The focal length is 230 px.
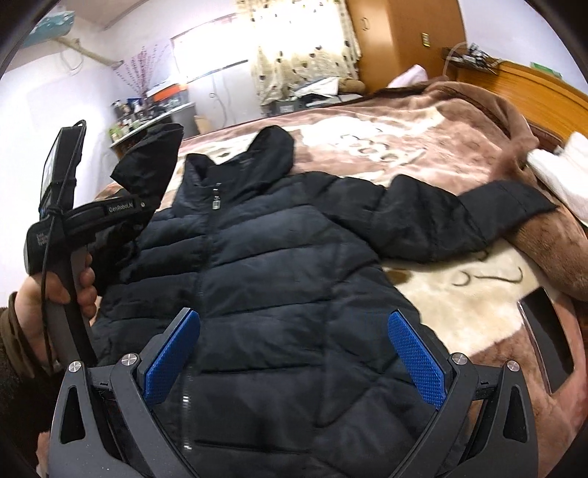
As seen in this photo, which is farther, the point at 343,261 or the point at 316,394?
the point at 343,261

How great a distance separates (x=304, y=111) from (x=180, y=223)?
86.9 centimetres

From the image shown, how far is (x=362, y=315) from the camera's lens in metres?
0.198

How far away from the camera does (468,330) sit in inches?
7.02

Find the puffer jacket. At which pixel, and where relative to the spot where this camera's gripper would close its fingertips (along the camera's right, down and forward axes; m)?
(265, 265), offset (-0.033, -0.016, 0.133)

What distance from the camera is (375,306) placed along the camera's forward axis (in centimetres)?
20.3

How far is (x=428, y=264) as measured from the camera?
0.255 meters

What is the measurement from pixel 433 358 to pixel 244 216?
319 millimetres

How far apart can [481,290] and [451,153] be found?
0.417m

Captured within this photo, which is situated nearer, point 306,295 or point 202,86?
point 306,295

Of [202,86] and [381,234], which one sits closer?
[381,234]

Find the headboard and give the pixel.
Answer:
[532, 85]

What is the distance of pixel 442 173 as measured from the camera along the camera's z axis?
0.384 metres

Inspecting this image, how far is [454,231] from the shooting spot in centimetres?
24.4

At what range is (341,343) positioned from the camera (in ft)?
0.606

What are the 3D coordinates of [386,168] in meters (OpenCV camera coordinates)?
(0.204, -0.171, 0.439)

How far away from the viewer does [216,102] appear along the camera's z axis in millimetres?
1522

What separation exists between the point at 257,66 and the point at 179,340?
5.946ft

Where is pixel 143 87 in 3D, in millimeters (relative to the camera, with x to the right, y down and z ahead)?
(-1262, -1363, 1246)
